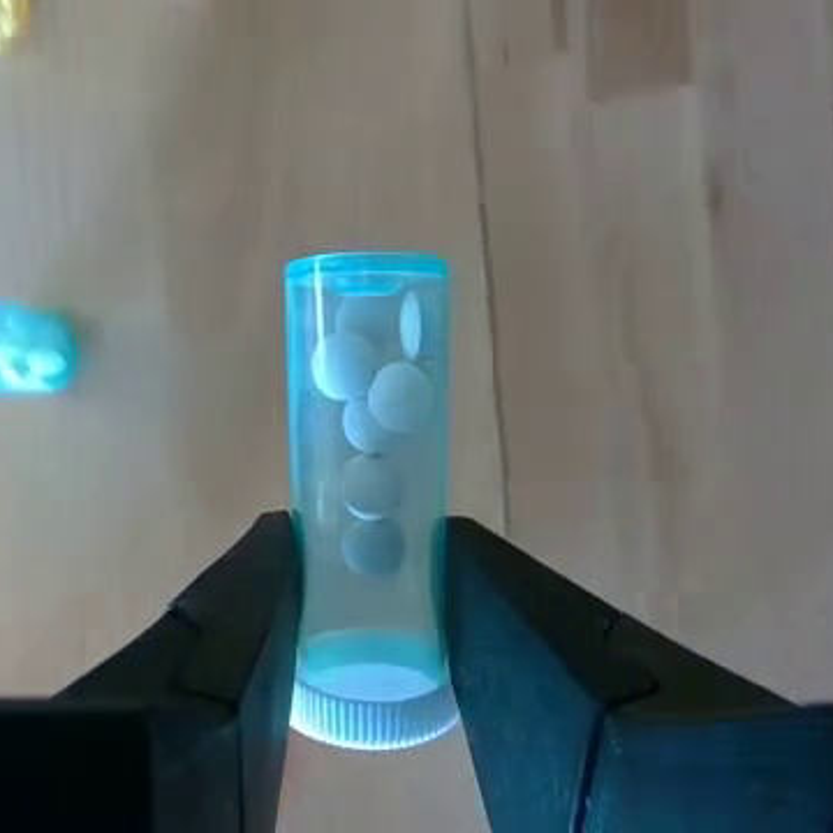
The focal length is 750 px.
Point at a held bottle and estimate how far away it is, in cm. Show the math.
Position in the image: (366, 556)
Edge pixels: (367, 253), (375, 748)
Size in the image = sqrt((375 - 367)**2 + (748 - 253)**2) = 495 px
Real size ~ 6.3 cm
Depth = focal length * real size / size in the image = 750 * 6.3 / 495 = 9.5 cm
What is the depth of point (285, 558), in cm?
8.9
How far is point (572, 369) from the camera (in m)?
0.296
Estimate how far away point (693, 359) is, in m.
0.282
